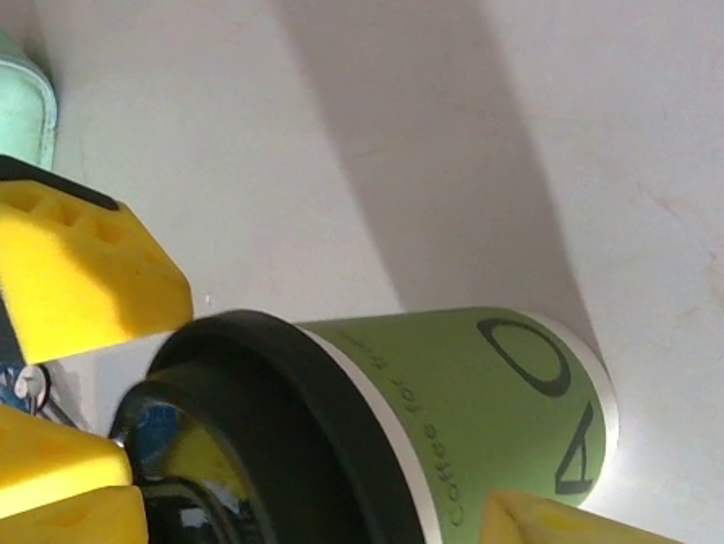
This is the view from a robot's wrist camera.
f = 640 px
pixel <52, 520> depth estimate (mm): 75
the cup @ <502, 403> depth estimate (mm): 138
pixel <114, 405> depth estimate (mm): 430
